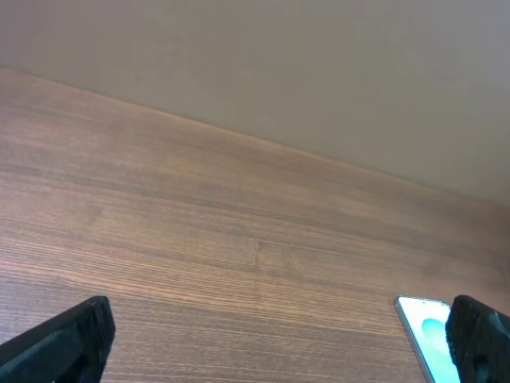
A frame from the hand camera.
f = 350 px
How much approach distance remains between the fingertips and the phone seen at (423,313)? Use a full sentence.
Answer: Counting only the direction the gripper points, the phone seen at (423,313) is ahead of the jaw tips by 7.9 inches.
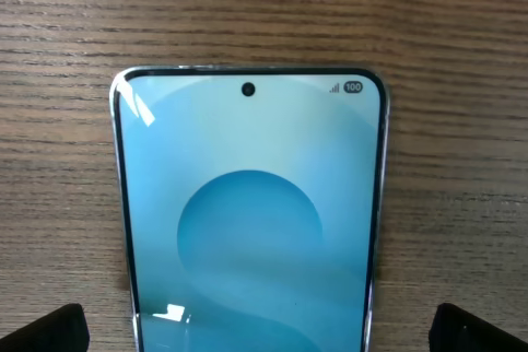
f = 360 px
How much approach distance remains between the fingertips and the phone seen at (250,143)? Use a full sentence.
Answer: Counting only the direction the gripper points, the phone seen at (250,143) is ahead of the jaw tips by 0.8 inches.
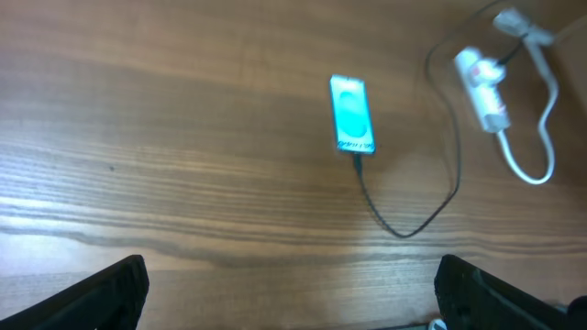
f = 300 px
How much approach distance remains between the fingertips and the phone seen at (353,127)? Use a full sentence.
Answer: Counting only the direction the gripper points, the phone seen at (353,127) is ahead of the jaw tips by 16.2 inches.
